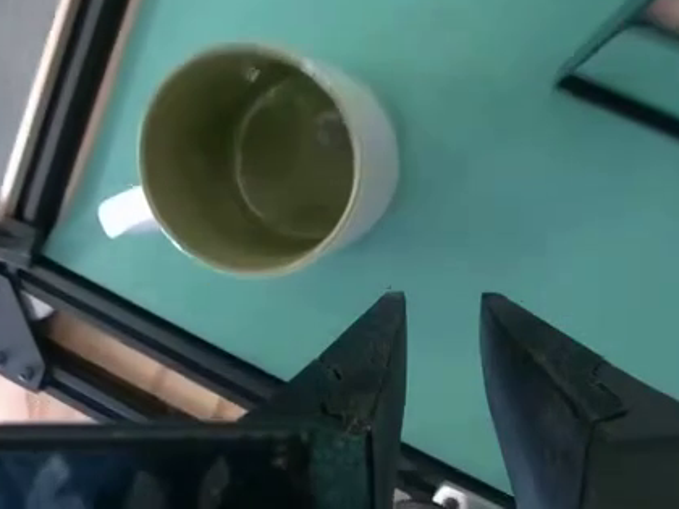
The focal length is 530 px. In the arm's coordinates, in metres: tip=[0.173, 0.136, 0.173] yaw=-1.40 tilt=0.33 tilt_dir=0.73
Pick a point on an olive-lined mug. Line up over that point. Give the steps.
Olive-lined mug: pixel (259, 157)
Spot straight below the gripper: (475, 235)
Error right in the image ≈ -0.115 m
Error up in the image ≈ 0.042 m
Image right, in the arm's axes = (cos(yaw), sin(yaw)) = (cos(-1.40), sin(-1.40)) = (0.170, -0.985)
Image up, in the arm's axes = (-sin(yaw), cos(yaw)) = (0.985, 0.170)
Move = error right · image right + error up · image up = -0.115 · (0.170, -0.985) + 0.042 · (0.985, 0.170) = (0.022, 0.120) m
New position = tip + move = (0.173, 0.136) + (0.022, 0.120) = (0.195, 0.256) m
Distance to move = √(0.022² + 0.120²) = 0.122 m
Lined up already (within 0.02 m)? 0.122 ≥ 0.02, so no
